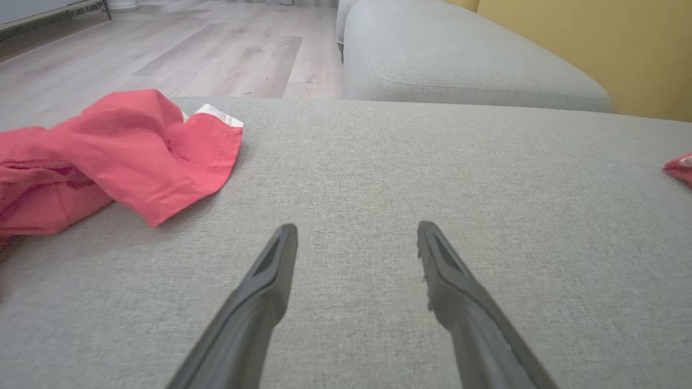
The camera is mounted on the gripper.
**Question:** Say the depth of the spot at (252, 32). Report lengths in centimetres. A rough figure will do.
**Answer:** 227 centimetres

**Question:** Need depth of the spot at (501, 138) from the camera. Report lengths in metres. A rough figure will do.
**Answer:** 0.32 metres

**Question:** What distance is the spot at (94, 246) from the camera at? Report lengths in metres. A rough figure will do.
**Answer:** 0.20 metres

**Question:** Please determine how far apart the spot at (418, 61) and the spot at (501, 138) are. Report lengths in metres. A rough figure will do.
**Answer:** 0.40 metres

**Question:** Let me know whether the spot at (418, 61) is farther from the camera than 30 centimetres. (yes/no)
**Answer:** Yes

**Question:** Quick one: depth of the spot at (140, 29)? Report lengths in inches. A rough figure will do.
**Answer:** 87 inches

